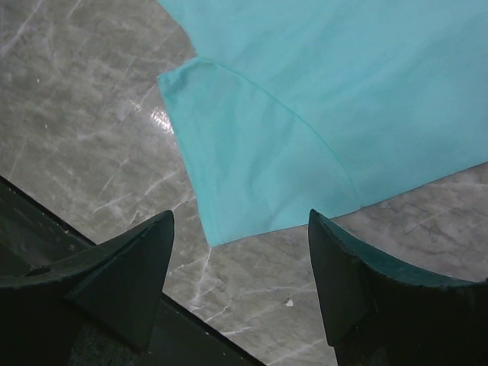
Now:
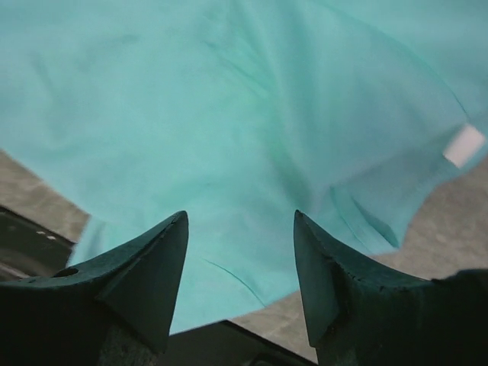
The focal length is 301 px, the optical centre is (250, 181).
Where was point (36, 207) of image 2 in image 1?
[97, 228]
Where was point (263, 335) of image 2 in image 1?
out of view
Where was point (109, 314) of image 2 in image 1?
on the gripper
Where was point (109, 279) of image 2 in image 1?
on the gripper
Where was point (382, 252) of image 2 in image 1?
hidden
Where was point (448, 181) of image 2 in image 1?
out of view
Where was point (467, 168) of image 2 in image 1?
out of view
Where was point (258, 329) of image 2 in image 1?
out of view
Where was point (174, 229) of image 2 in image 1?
on the gripper
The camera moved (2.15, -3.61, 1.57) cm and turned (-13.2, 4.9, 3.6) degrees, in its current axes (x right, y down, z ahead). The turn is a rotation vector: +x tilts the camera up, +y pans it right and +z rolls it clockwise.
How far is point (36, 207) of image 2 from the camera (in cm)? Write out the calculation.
Match in image 1: (97, 228)
Lens distortion: small
Corrected for the turn = (97, 228) rotated by (13.2, -4.9, -3.6) degrees = (67, 169)
Parallax in y = 169 - 207 = -38 px
Pixels from centre = 169 - 181 = -12 px
Depth = (focal length * move down - pixels from centre * move ahead) / parallax = (301 * (-3.61) - (-12) * 1.57) / (-38) = (-1086.61 - (-18.84)) / (-38) = -1067.77 / (-38) = 28.1 cm
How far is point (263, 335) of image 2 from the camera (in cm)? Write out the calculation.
Match in image 1: out of view, so can't triangulate
Depth ~ 31.8 cm
